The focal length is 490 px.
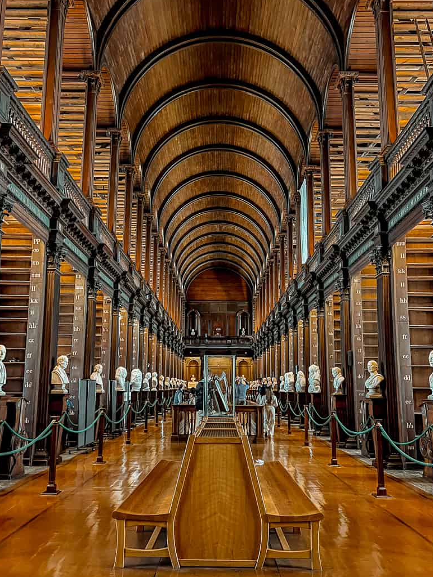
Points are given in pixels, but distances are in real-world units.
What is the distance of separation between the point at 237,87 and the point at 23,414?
15.3m

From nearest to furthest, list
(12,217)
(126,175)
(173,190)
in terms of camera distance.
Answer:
(12,217)
(126,175)
(173,190)

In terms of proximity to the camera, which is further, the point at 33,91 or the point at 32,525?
the point at 33,91

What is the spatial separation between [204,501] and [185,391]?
26492 millimetres

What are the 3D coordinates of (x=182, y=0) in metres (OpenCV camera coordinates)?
(-1.00, -8.47, 14.71)

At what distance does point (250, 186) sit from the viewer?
28.2m

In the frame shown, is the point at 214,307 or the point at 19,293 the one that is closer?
the point at 19,293

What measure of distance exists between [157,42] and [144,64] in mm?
795

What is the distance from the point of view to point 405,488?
6.45 metres

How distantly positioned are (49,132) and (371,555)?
29.1 ft

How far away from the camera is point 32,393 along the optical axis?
29.0ft

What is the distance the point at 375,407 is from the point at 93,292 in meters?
7.13

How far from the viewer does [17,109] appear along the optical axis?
761 cm

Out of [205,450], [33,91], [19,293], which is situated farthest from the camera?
[33,91]

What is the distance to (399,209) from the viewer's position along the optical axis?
8837 mm

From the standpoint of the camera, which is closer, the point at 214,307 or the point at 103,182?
the point at 103,182

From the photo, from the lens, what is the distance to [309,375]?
45.3 feet

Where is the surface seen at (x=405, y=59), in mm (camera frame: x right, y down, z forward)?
(4688, -5675, 12322)

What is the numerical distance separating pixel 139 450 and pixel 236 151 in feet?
58.0

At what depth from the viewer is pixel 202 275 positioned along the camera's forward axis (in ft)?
150

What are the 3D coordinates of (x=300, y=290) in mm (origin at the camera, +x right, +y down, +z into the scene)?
(2955, 65, 17198)

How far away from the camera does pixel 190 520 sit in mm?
3413

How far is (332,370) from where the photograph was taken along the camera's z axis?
466 inches
